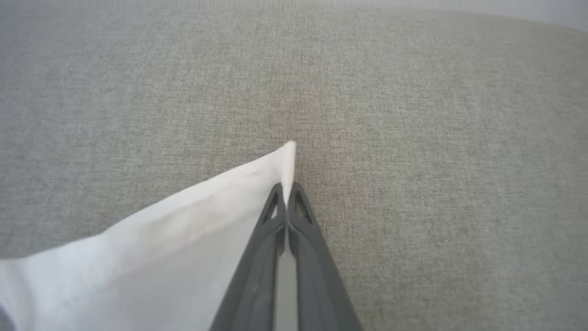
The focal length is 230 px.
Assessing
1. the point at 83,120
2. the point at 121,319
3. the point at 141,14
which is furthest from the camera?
the point at 141,14

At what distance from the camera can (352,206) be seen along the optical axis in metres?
0.10

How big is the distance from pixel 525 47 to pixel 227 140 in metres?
0.22

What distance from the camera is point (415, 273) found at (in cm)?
9.7

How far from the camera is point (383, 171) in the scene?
11.0 centimetres

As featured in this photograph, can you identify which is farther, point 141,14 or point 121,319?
point 141,14

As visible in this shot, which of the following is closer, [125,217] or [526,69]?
[125,217]

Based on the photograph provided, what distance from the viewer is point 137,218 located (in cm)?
9.8

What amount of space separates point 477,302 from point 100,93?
21.2 centimetres

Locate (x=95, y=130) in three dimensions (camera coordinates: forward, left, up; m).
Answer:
(0.111, 0.101, 0.027)

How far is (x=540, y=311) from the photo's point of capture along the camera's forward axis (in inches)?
3.73

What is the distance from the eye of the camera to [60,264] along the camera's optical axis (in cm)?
9.3

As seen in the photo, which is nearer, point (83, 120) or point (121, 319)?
point (121, 319)

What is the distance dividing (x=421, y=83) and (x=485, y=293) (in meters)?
0.11

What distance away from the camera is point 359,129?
0.383ft

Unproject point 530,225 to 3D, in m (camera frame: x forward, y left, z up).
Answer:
(0.107, -0.117, -0.021)

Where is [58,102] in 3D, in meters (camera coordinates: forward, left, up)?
(0.116, 0.129, 0.044)

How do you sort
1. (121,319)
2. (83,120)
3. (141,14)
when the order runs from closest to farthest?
1. (121,319)
2. (83,120)
3. (141,14)

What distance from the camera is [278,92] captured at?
12.2 cm

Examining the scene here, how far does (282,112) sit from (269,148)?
0.02 metres

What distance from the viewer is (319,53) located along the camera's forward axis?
133 mm

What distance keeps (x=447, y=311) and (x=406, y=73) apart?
0.411ft

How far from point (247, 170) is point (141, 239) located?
0.06 m
